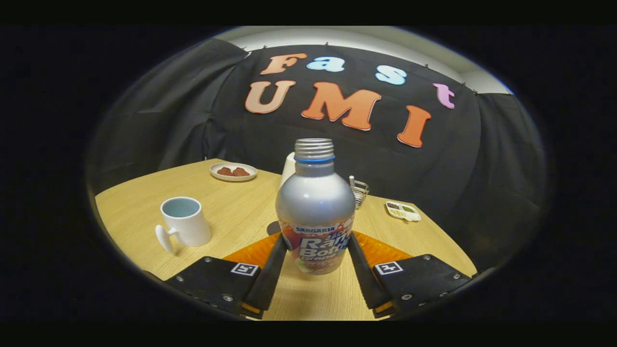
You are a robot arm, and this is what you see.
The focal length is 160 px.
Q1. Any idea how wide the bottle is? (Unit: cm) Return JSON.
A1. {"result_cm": 6.1}

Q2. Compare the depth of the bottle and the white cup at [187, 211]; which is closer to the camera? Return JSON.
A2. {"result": "bottle"}

